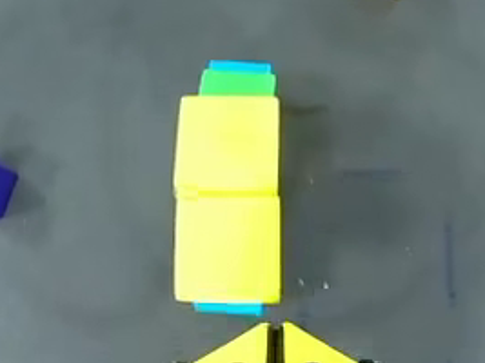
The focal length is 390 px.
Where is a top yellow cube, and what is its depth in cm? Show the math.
Location: (227, 133)
Opposite edges: (177, 147), (278, 147)
Size in the image = 278 - 177 = 101 px
Real size ≈ 3.0 cm
Depth = focal length * real size / size in the image = 390 * 3.0 / 101 = 11.6 cm
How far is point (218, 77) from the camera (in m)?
0.145
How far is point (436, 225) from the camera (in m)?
0.200
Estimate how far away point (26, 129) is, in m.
0.197
